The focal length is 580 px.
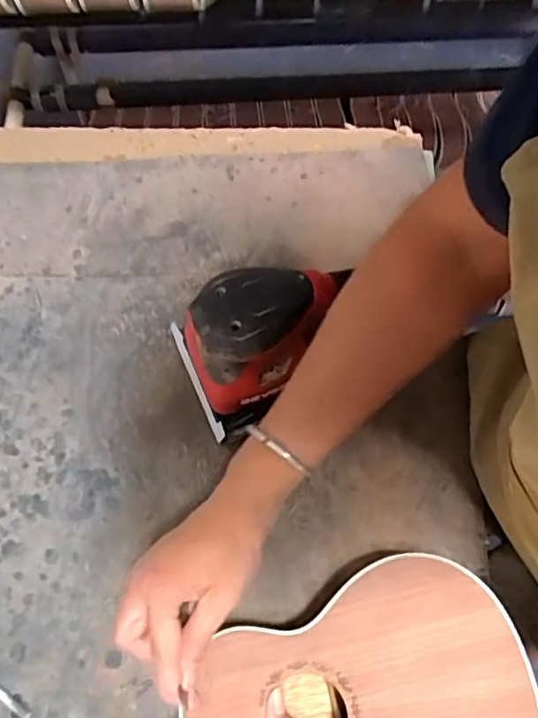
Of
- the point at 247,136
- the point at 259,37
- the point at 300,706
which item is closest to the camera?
the point at 300,706

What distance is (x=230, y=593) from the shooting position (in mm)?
379

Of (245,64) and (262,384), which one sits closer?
(262,384)

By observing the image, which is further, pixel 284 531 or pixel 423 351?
pixel 284 531

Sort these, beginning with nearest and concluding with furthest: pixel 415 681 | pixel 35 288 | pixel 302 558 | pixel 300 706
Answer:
pixel 415 681, pixel 300 706, pixel 302 558, pixel 35 288

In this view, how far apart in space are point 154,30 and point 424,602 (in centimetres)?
101.7

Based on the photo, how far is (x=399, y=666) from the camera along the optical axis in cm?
38.5

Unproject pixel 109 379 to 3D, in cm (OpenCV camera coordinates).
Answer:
(-15.2, 2.0, 55.9)

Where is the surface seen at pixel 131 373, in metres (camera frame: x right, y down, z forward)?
(-0.131, 0.015, 0.561)

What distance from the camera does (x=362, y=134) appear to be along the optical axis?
69.5 centimetres

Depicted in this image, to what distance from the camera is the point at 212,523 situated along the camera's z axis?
39.0 cm

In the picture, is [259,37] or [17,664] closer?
[17,664]

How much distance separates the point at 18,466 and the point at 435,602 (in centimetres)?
36.9

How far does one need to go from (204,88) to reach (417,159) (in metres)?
0.578

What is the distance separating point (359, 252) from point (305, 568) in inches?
13.21

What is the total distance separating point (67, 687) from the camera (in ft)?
1.457

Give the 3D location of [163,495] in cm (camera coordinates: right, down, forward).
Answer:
(-9.3, 12.0, 51.1)

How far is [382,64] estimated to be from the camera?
53.81 inches

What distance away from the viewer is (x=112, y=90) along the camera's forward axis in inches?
42.69

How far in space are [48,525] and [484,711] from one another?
368 millimetres

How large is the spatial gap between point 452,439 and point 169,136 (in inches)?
18.40

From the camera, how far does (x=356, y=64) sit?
1.364m

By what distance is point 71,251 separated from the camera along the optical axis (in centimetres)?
61.9
